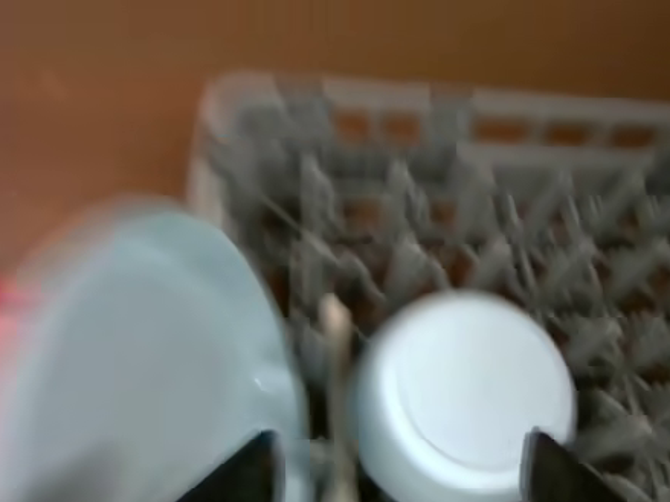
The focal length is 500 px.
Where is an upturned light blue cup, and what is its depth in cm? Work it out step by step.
Position in the image: (461, 405)
Opposite edges: (389, 497), (527, 315)
Span in pixels = √((527 − 389)² + (497 − 315)²) = 228 px
Physical span ≈ 11.4 cm
Depth = focal length × physical span ÷ span in pixels = 500 × 11.4 ÷ 228 = 25.0 cm
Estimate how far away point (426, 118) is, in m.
0.326
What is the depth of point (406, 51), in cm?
39.9
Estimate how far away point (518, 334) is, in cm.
25.2
